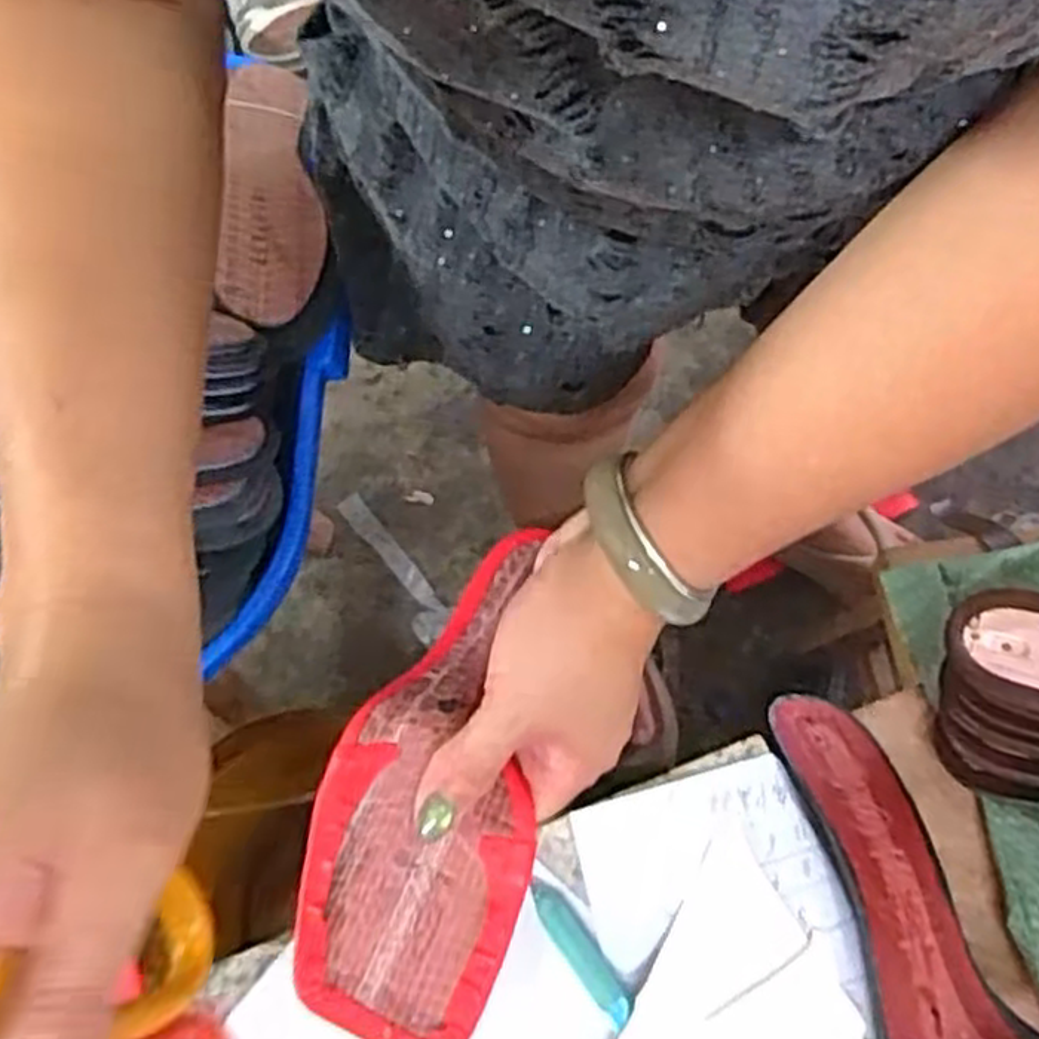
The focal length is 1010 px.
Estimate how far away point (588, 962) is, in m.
0.361
